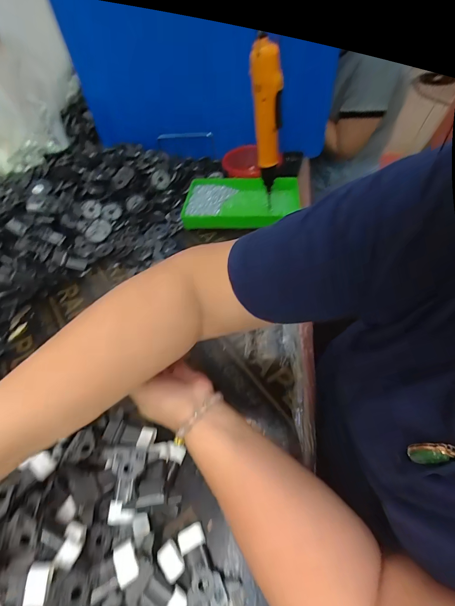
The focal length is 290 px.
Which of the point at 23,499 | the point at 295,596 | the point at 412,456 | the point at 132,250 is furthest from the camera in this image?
the point at 132,250

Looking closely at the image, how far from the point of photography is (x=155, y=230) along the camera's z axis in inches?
23.90

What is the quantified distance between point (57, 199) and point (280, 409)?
612 mm

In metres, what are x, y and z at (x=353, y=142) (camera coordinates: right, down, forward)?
(0.403, -0.516, 0.917)

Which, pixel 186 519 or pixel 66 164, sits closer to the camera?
pixel 186 519

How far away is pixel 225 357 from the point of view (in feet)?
1.400

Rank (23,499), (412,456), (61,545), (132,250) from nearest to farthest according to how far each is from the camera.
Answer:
(412,456), (61,545), (23,499), (132,250)

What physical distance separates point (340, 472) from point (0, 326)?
0.556m

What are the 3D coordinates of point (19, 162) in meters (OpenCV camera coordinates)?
(-0.551, -0.374, 0.758)

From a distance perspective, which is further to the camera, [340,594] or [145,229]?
[145,229]

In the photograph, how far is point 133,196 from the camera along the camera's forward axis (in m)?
0.645

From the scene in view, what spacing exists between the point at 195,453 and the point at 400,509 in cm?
18.2

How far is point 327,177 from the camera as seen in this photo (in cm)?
100.8

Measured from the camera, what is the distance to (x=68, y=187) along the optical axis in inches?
24.09

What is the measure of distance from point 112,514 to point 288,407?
229 millimetres

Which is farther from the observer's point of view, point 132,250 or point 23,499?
point 132,250

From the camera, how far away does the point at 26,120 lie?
0.757 meters

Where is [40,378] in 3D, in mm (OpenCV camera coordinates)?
(-139, 56, 212)

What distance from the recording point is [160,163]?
64.2 centimetres

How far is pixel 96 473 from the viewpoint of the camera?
30.8 cm

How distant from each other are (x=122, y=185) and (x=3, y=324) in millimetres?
368

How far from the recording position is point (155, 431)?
0.349 m

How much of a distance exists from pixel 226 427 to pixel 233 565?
136mm
